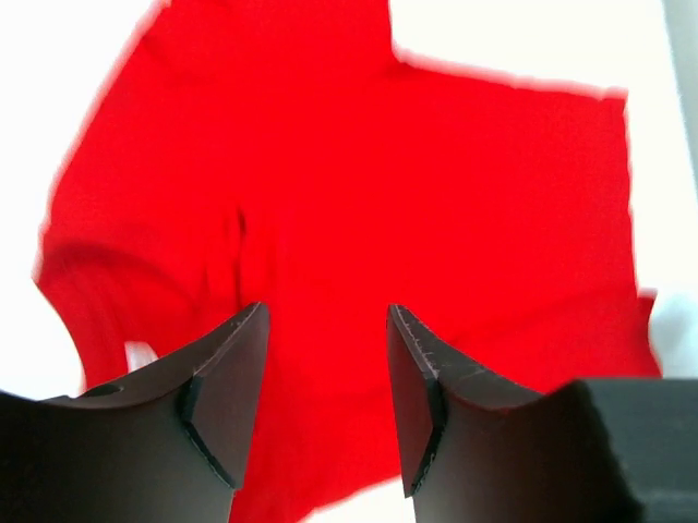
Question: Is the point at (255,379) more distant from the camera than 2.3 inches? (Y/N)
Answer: Y

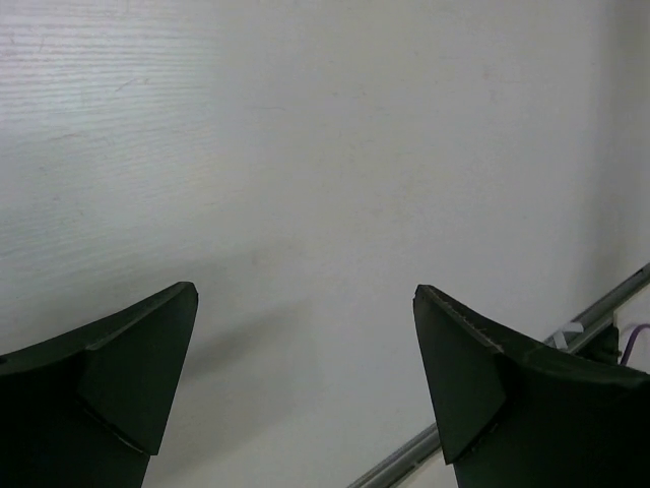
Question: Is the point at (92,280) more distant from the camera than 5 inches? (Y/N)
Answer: Y

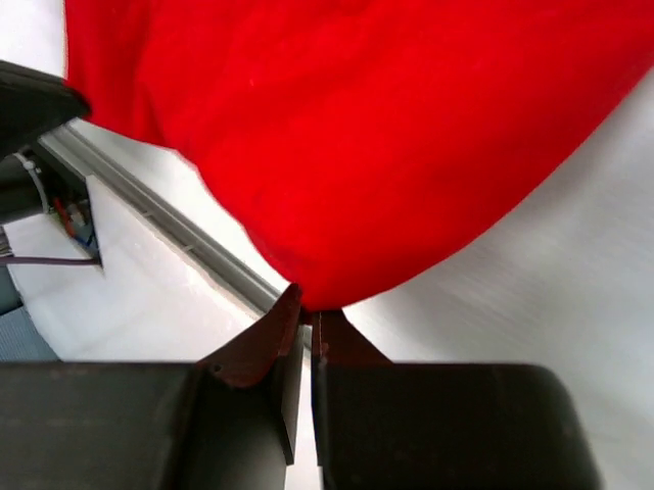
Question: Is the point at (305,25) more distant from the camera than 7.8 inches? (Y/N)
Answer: N

